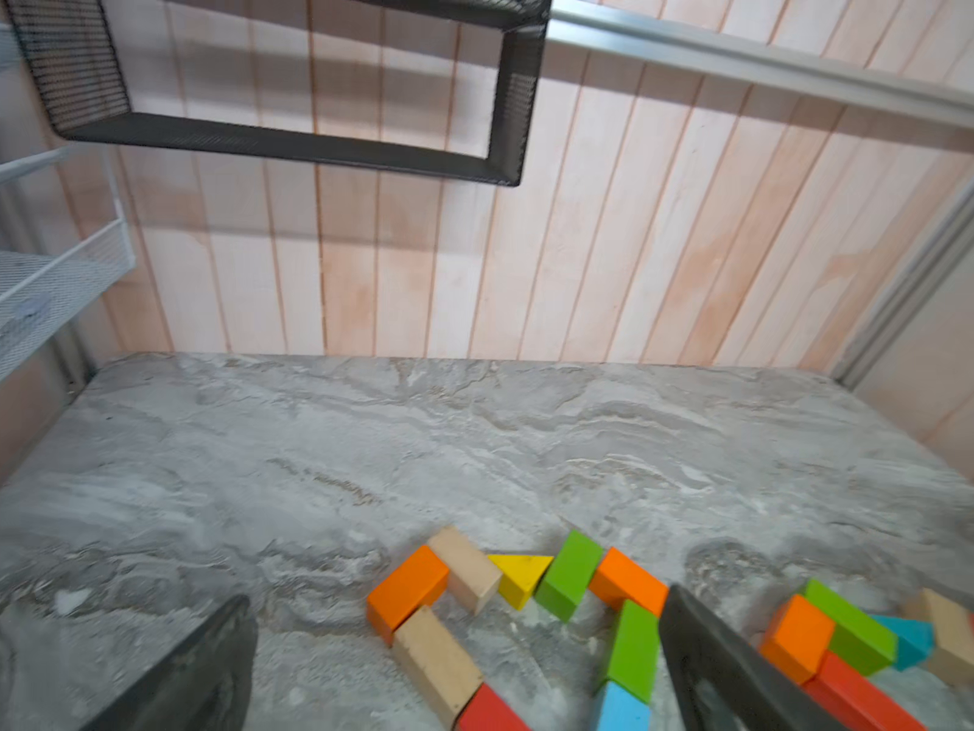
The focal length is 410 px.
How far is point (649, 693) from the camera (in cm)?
26.4
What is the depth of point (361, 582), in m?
0.32
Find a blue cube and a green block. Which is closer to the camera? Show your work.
Blue cube: at (612, 702), depth ≈ 25.9 cm
Green block: at (563, 585), depth ≈ 31.4 cm
Comparison: 25.9 < 31.4
Answer: blue cube
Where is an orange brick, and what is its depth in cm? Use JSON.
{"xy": [413, 587], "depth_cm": 29.6}
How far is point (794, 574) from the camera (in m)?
0.39
